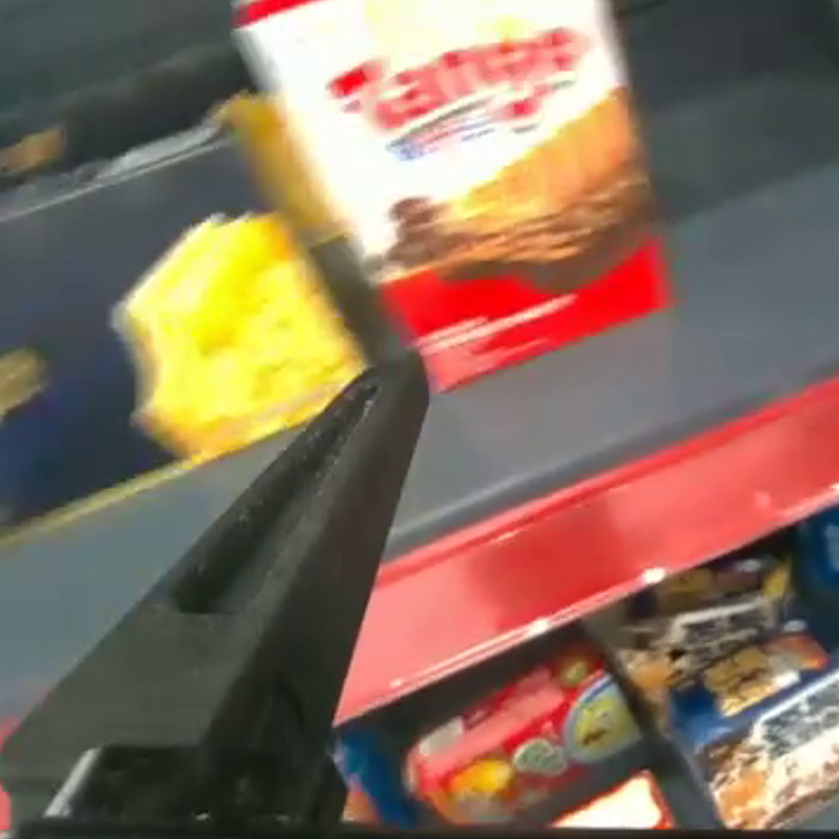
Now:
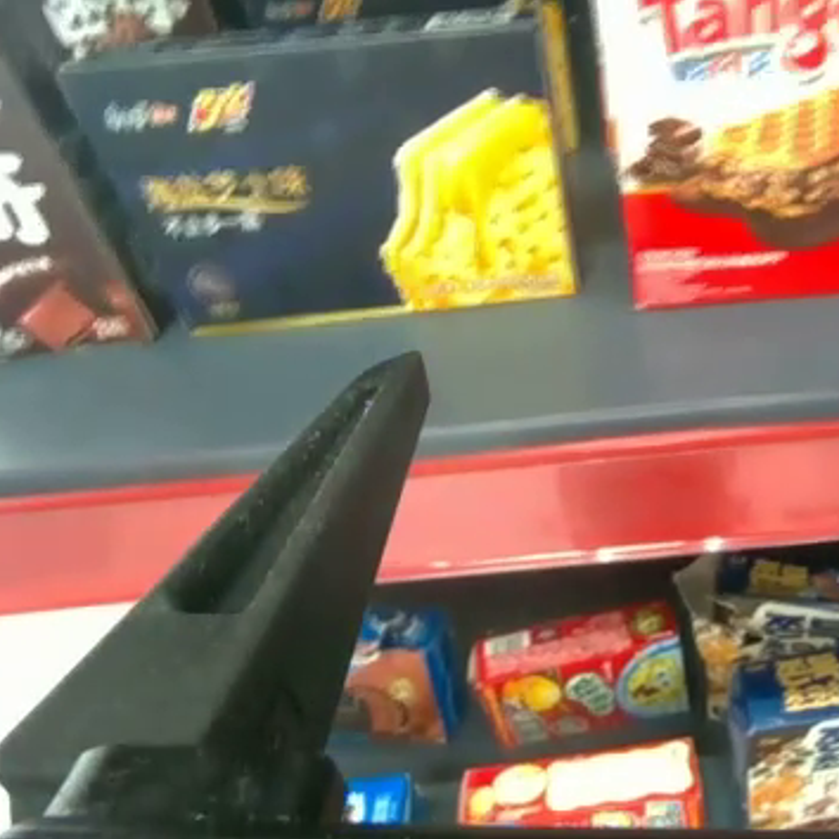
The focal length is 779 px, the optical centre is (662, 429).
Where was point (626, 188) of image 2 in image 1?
[389, 277]
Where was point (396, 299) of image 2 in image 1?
[184, 453]
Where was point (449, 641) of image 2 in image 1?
[380, 756]
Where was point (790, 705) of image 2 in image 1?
[727, 710]
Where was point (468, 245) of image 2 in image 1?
[239, 378]
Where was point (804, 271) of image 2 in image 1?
[594, 306]
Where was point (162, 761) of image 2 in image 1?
on the gripper
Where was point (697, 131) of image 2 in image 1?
[441, 203]
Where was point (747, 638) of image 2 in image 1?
[674, 654]
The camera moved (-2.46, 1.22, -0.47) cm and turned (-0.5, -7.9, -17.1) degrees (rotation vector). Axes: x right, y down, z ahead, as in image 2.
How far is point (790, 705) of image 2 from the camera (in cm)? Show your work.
Same point in image 1: (727, 710)
Lens distortion: small
With the camera's turn undone = (727, 710) rotated by (0.5, 7.9, 17.1) degrees = (749, 729)
Parallax in x = 749 − 790 = -41 px
Pixels from centre = 749 − 662 = 87 px
Depth = (focal length × move right − pixels from centre × move ahead) ÷ parallax = (779 × (-2.46) − 87 × (-0.47)) ÷ (-41) = (-1916.34 − (-40.89)) ÷ (-41) = -1875.45 ÷ (-41) = 45.7 cm
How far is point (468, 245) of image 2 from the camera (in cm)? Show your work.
Same point in image 1: (239, 378)
Lens distortion: small
With the camera's turn undone = (239, 378) rotated by (0.5, 7.9, 17.1) degrees = (399, 275)
Parallax in x = 399 − 468 = -69 px
Pixels from centre = 399 − 662 = -263 px
Depth = (focal length × move right − pixels from centre × move ahead) ÷ parallax = (779 × (-2.46) − (-263) × (-0.47)) ÷ (-69) = (-1916.34 − 123.61) ÷ (-69) = -2039.95 ÷ (-69) = 29.6 cm
